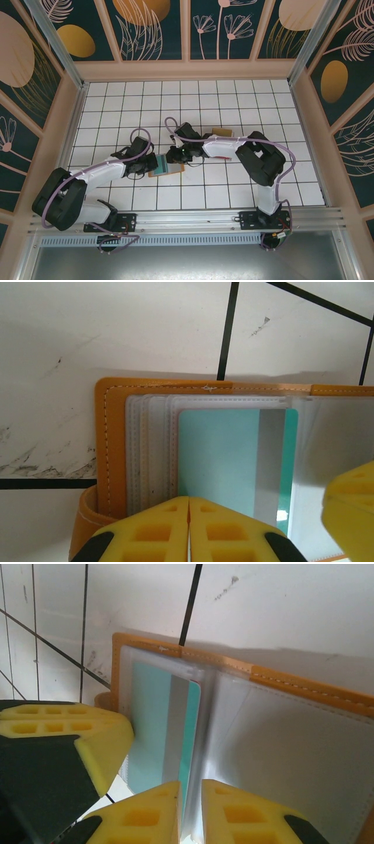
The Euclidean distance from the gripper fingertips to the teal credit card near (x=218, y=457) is 2.4 cm.
